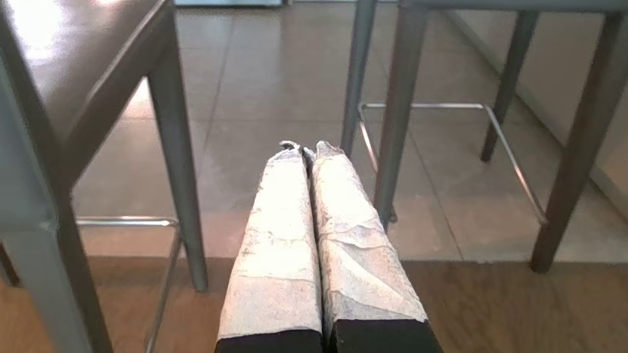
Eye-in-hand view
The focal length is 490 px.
Next: the spot at pixel [280, 3] or the spot at pixel [35, 32], which is closer to the camera?
A. the spot at pixel [280, 3]
B. the spot at pixel [35, 32]
B
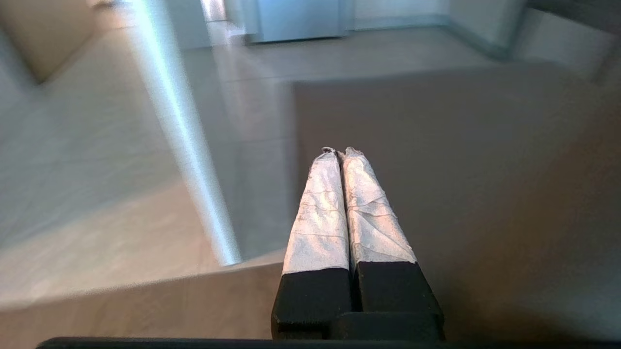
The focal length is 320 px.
Next: the spot at pixel [21, 262] or the spot at pixel [160, 175], which is closer to the camera?
A. the spot at pixel [21, 262]
B. the spot at pixel [160, 175]
A
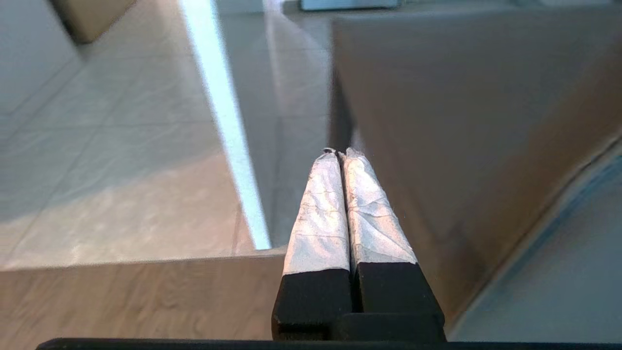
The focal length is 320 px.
Next: the spot at pixel [121, 197] or the spot at pixel [128, 147], which is closer to the camera?
A. the spot at pixel [128, 147]
B. the spot at pixel [121, 197]
B
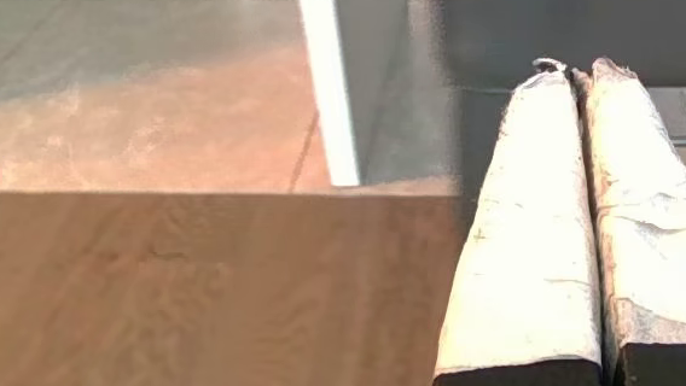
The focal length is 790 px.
Next: the spot at pixel [167, 115] or the spot at pixel [300, 294], which is closer to the camera?
A. the spot at pixel [300, 294]
B. the spot at pixel [167, 115]
A
